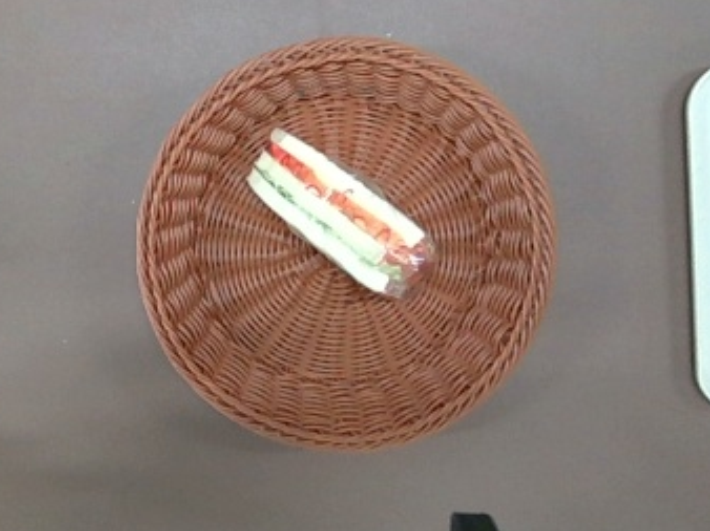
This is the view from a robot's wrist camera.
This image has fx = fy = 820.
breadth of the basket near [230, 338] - 0.291 m.
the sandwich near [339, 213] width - 0.051 m.
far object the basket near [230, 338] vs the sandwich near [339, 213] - The basket.
